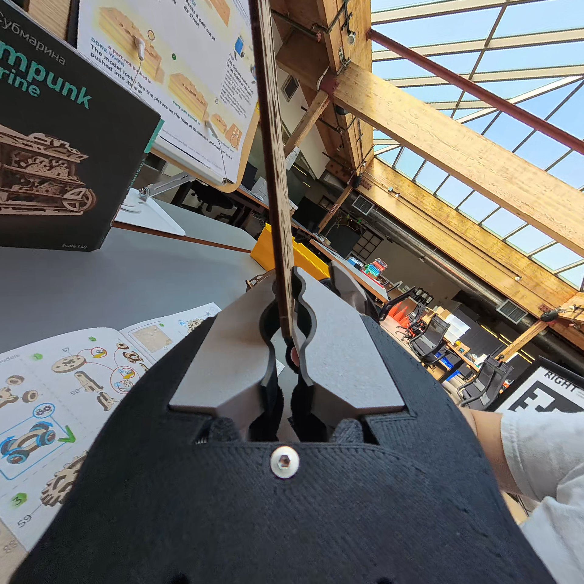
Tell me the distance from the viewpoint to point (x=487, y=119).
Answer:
I'd estimate 451.5 cm.
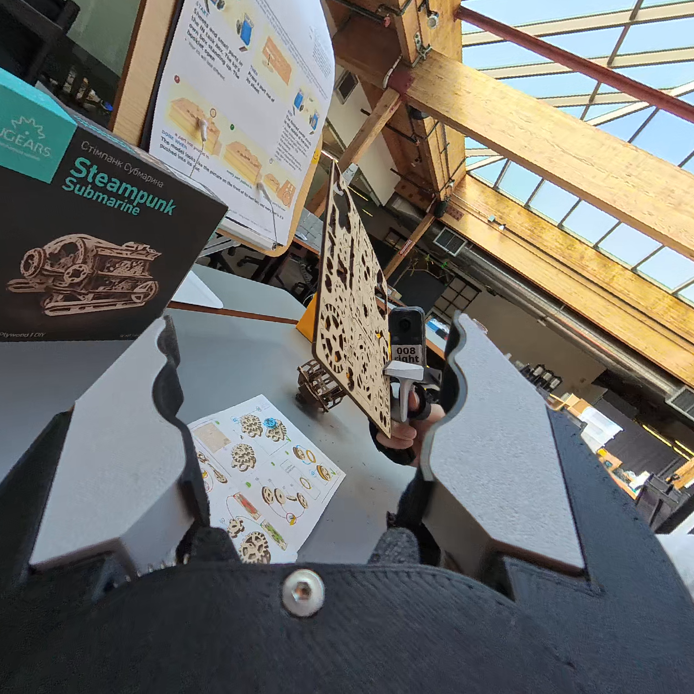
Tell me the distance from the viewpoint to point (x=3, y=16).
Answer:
I'd estimate 74.9 cm.
